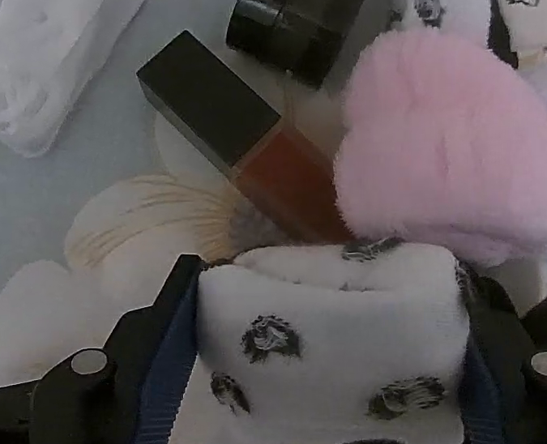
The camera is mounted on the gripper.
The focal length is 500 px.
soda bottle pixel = no soda bottle in view
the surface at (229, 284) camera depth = 10 cm
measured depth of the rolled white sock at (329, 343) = 9 cm
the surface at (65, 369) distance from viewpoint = 8 cm
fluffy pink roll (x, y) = (450, 149)
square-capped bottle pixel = (238, 133)
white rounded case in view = false
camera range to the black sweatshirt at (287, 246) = black sweatshirt not visible
